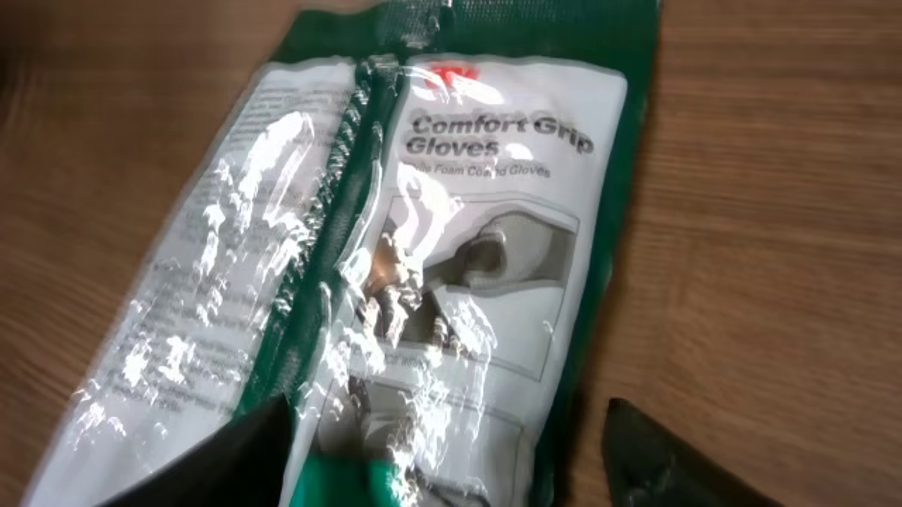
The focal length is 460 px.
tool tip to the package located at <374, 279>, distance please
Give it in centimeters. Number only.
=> 3.7
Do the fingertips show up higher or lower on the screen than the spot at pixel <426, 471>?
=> higher
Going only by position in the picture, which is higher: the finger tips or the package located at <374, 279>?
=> the package located at <374, 279>
